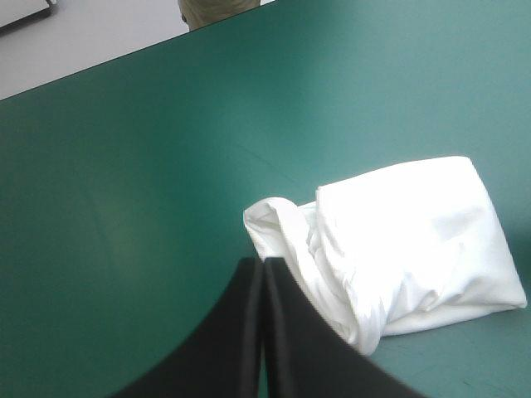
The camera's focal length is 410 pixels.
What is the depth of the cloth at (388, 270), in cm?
38.5
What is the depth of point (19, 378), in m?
0.43
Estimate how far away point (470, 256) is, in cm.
37.9
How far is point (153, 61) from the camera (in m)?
0.61
